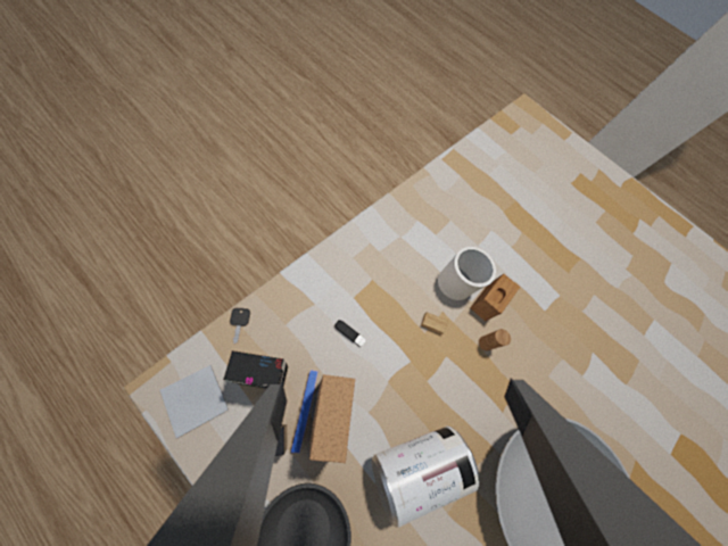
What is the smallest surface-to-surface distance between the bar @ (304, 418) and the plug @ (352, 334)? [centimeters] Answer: about 6 cm
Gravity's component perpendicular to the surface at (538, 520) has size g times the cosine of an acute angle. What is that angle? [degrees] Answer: about 0 deg
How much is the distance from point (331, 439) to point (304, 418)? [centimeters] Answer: about 11 cm
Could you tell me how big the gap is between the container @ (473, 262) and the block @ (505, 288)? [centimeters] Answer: about 1 cm
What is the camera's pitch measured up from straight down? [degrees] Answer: about 25 deg
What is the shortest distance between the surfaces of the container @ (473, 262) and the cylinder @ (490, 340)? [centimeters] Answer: about 6 cm
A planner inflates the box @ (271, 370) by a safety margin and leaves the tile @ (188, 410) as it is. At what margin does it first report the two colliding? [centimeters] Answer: about 2 cm
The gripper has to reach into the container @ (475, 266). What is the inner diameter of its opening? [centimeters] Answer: about 6 cm
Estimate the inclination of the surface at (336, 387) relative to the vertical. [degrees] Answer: about 90 deg
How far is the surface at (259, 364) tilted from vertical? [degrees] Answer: about 90 deg
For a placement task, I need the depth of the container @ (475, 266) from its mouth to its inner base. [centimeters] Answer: about 7 cm
